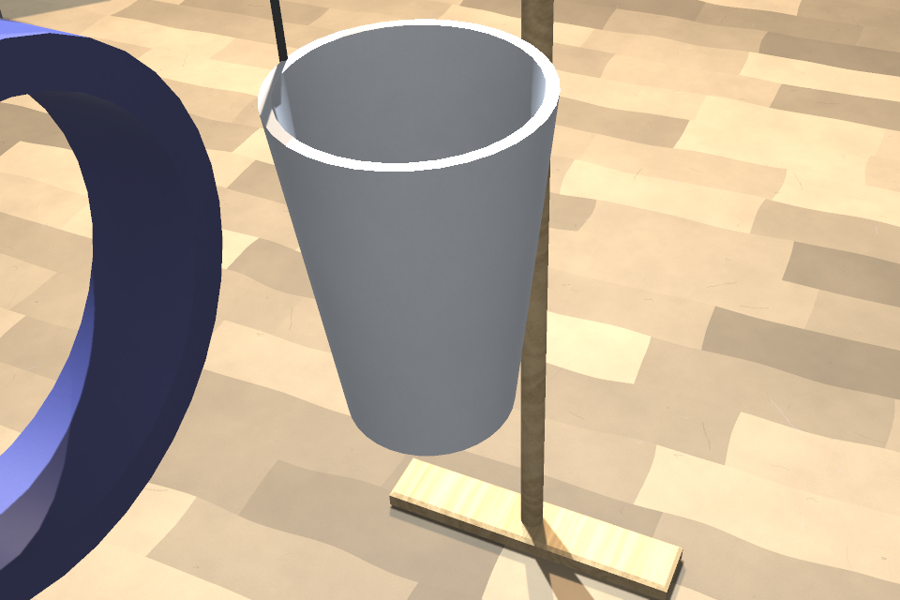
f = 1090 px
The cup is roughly 5.7 centimetres across.
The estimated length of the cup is 10.7 centimetres.
